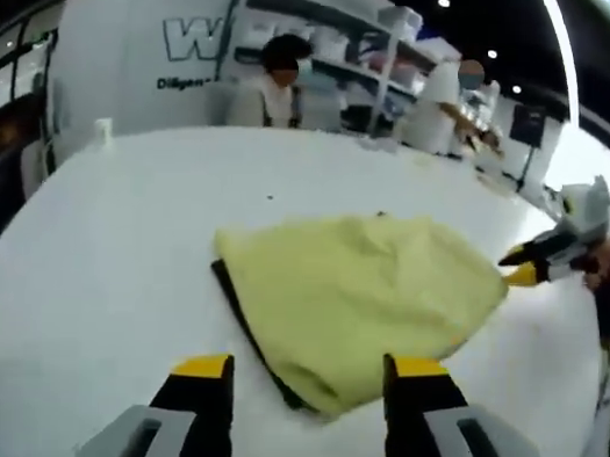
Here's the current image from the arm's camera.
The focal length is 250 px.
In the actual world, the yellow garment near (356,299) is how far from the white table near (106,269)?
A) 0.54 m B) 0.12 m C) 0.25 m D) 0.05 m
C
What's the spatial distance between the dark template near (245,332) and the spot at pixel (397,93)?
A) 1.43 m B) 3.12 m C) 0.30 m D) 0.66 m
B
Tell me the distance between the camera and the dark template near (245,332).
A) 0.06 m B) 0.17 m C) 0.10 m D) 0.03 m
B
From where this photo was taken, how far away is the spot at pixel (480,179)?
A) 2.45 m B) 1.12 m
B
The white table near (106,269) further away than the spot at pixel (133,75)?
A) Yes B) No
B
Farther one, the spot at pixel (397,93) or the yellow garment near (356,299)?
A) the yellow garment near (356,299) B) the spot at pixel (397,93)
B
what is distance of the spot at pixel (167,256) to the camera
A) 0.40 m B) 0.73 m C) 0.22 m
C
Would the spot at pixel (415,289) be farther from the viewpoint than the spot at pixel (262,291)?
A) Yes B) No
A
